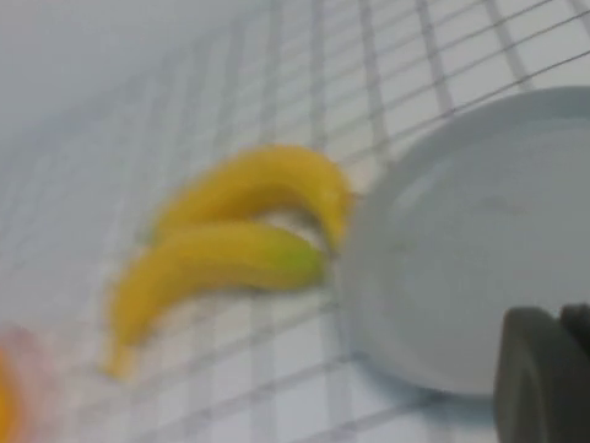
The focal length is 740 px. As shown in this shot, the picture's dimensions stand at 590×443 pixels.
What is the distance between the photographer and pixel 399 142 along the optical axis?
48.2 cm

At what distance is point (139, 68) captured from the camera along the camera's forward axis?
2.715 feet

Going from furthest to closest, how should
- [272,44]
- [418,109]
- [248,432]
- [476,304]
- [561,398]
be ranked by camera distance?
[272,44], [418,109], [248,432], [476,304], [561,398]

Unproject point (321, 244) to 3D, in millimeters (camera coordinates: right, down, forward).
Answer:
(16, 14, 452)

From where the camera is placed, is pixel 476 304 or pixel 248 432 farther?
pixel 248 432

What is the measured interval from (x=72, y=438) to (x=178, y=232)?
15.0 cm

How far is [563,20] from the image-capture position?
481mm

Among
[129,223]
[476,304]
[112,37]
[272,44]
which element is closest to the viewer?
[476,304]

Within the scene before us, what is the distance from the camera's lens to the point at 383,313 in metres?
0.38

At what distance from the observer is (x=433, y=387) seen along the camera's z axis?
1.060ft

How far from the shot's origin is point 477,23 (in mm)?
534

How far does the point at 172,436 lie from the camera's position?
0.42 metres

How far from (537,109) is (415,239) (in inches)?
3.74

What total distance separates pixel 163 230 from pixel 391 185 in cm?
16.9

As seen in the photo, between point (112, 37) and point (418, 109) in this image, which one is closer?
point (418, 109)

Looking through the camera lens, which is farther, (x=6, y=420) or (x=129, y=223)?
(x=129, y=223)

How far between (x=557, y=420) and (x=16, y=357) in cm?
56.6

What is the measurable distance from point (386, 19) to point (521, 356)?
0.55 meters

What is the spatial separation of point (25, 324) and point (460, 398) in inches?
16.30

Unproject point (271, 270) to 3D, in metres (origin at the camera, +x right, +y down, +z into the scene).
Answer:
(-0.013, 0.028, 0.417)

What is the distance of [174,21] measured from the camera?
79.1 centimetres

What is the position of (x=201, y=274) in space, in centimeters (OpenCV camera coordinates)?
(-5.8, 3.3, 45.8)

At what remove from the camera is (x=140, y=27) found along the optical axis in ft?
2.61
